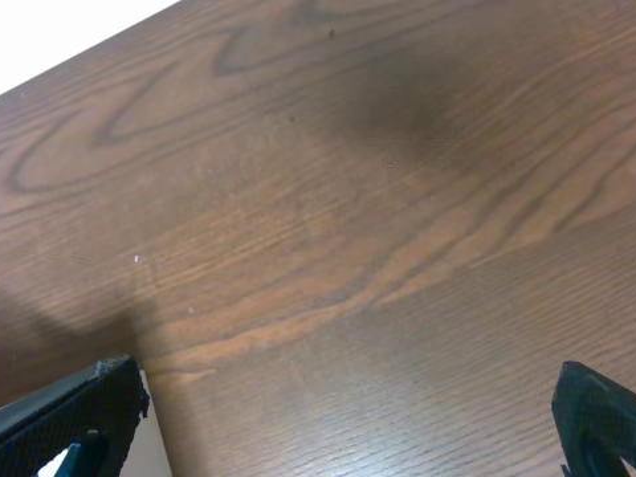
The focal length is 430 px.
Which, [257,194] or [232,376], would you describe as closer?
[232,376]

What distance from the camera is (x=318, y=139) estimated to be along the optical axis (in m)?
0.366

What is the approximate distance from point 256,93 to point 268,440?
11.49 inches

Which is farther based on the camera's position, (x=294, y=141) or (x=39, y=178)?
(x=39, y=178)

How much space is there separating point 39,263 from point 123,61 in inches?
8.29

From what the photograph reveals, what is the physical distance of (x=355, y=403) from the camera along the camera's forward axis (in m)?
0.320

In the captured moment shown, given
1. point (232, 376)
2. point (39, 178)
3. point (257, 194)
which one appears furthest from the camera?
point (39, 178)

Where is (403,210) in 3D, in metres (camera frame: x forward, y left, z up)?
(0.337, -0.068, 0.023)

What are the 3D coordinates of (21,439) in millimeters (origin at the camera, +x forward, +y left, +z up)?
(67, 44, -30)

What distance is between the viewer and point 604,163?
30.4 centimetres

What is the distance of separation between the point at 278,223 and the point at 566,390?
29.0 centimetres

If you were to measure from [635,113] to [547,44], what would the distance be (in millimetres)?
86

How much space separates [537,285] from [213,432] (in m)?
0.271

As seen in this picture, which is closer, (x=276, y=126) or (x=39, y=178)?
(x=276, y=126)

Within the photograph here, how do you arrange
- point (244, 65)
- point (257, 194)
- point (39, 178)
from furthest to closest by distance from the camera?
1. point (39, 178)
2. point (244, 65)
3. point (257, 194)

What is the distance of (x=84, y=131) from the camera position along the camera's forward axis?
0.429 meters

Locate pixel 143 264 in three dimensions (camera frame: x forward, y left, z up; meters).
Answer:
(0.386, 0.153, -0.023)

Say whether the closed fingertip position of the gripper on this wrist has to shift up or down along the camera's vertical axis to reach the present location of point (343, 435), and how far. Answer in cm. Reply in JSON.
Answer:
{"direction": "down", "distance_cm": 11.1}

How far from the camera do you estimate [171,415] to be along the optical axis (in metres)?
0.355

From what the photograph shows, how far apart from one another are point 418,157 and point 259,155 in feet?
0.447

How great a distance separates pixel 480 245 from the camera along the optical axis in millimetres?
317

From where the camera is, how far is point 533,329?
29.8cm

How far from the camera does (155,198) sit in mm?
396

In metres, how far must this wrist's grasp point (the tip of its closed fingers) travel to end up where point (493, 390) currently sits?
0.246

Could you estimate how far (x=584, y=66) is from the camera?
1.052 feet

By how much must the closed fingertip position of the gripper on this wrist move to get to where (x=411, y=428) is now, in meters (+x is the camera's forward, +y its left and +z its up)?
(0.212, -0.062, -0.103)

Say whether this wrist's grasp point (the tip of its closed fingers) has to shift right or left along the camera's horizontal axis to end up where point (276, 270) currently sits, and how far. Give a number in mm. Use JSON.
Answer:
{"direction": "left", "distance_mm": 39}
